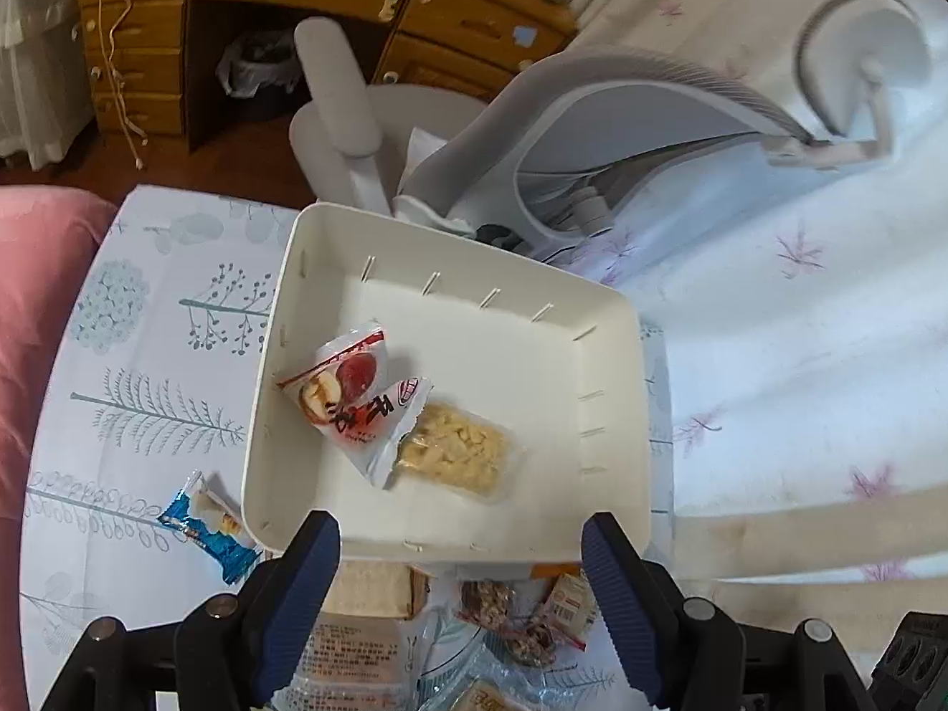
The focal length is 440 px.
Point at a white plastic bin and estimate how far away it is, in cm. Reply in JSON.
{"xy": [536, 347], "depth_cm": 45.7}
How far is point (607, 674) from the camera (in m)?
0.404
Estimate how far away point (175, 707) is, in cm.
24.2
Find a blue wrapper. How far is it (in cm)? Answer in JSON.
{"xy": [197, 512], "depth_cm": 27.4}
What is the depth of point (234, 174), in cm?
104.8
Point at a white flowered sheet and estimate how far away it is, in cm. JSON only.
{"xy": [157, 363], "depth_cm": 30.7}
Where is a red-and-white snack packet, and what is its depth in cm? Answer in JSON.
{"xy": [344, 395], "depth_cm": 30.9}
